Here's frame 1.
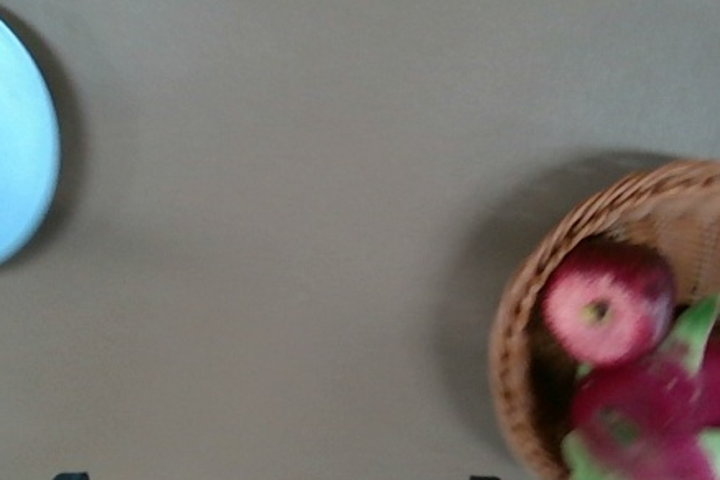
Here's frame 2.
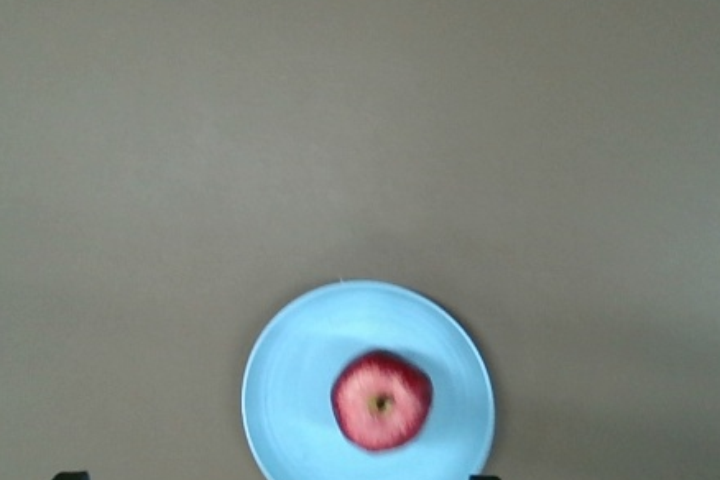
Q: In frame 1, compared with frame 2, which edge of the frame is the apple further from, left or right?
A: left
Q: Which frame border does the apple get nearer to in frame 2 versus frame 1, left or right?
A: left
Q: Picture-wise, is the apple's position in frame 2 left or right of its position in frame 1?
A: left
